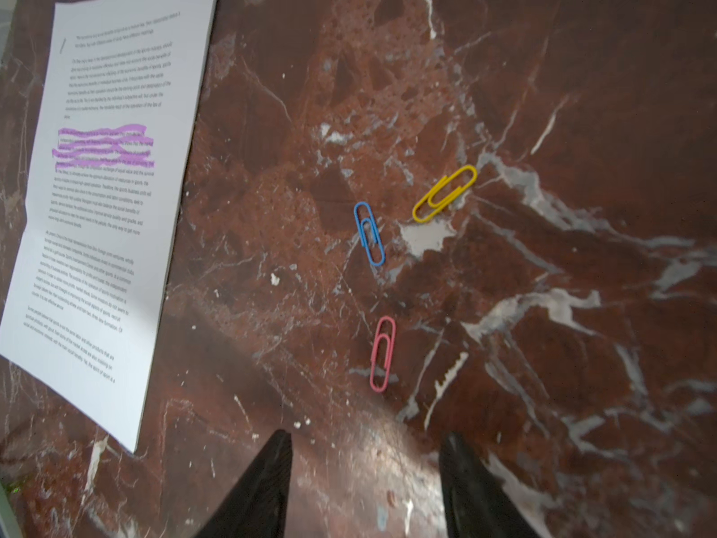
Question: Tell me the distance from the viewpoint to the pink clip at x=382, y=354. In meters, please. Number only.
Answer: 0.126

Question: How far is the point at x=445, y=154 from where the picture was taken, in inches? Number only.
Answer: 4.7

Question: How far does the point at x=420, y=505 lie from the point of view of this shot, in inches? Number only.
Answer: 4.5

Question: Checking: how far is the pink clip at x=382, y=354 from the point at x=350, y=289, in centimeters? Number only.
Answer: 3.0

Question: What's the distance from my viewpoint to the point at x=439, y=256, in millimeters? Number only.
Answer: 119

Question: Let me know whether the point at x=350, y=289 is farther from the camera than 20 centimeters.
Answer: no

